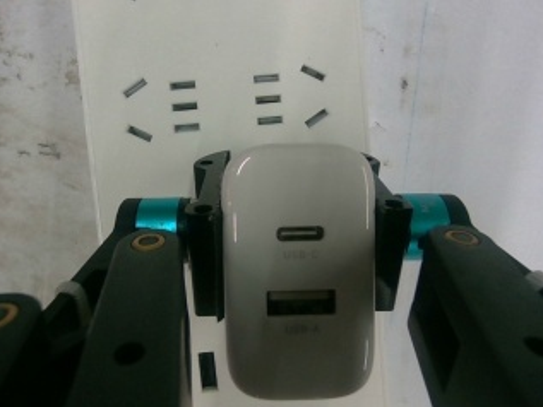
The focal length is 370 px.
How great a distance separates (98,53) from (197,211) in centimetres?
6.2

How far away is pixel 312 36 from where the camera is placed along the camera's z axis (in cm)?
11.2

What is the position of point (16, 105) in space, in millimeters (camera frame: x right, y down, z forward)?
(-96, -37, 134)

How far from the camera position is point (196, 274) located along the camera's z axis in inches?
3.44

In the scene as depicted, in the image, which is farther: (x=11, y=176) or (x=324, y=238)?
(x=11, y=176)

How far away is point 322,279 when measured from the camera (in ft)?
0.28

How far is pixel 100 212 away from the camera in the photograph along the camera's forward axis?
111 mm

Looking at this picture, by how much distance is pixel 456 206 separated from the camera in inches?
3.69

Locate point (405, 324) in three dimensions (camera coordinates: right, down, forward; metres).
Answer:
(0.053, 0.048, 0.150)

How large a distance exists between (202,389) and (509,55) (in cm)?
16.6

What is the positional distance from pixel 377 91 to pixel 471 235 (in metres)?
0.08

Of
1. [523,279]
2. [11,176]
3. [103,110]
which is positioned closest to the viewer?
[523,279]

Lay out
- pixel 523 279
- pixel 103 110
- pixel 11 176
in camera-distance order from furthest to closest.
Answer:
1. pixel 11 176
2. pixel 103 110
3. pixel 523 279

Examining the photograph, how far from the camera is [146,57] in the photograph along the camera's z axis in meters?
0.11

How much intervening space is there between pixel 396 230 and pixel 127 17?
0.10 metres

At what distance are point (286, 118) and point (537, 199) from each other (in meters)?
0.11

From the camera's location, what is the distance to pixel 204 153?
0.11m

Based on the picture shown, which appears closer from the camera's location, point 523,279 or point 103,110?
point 523,279

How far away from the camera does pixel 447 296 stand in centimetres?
6.7

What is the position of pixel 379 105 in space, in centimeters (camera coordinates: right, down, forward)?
(4.1, -3.8, 14.5)

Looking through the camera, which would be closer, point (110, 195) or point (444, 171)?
point (110, 195)

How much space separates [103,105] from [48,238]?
62mm

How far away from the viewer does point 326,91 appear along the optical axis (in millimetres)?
114
